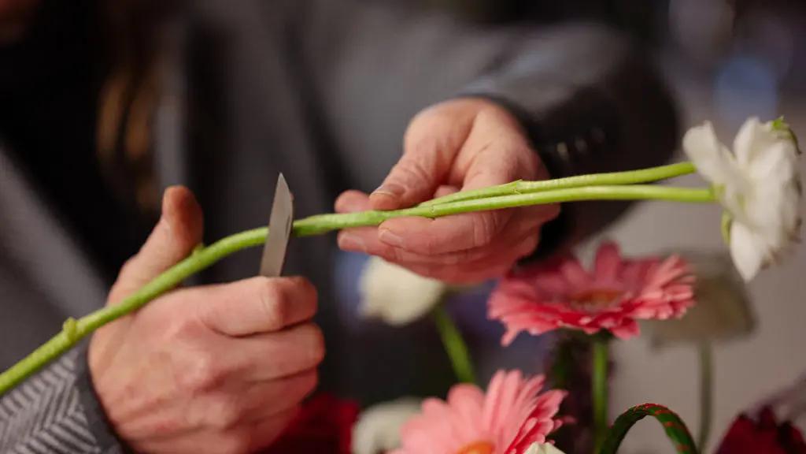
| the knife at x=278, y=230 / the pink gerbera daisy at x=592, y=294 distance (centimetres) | 17.0 |
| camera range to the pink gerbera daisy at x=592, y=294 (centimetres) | 56.6 |
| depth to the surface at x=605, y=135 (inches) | 27.0 |
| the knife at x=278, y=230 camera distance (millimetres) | 510 |
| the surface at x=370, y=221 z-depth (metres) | 0.499 |
